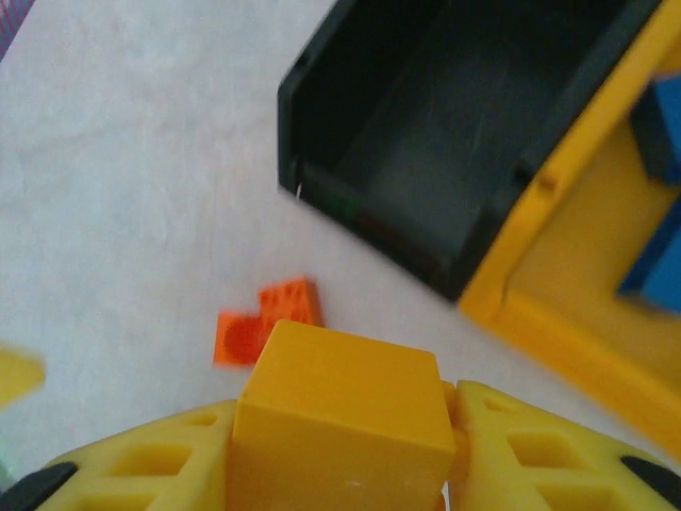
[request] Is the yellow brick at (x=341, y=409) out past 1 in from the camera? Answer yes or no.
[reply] yes
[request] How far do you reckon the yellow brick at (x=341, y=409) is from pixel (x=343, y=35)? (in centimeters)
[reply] about 18.3 cm
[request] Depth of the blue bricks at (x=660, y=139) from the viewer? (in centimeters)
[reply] about 18.6 cm
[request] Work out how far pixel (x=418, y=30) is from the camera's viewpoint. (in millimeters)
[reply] about 247 mm
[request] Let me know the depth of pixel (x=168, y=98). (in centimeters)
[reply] about 32.5 cm
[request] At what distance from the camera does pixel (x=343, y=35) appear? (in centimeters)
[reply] about 19.8 cm
